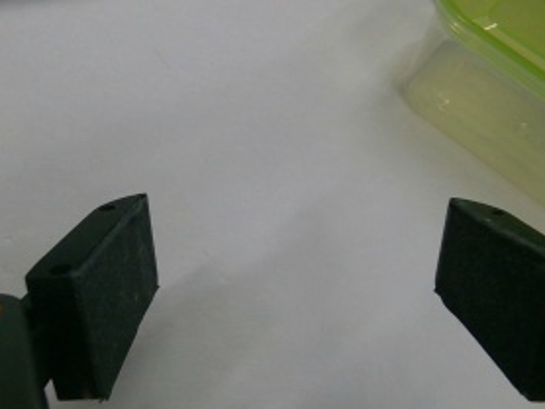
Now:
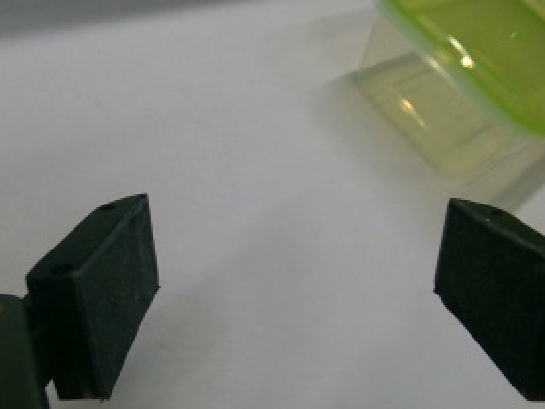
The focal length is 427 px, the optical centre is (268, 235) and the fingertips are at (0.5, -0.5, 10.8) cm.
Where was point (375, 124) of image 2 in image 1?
[423, 129]
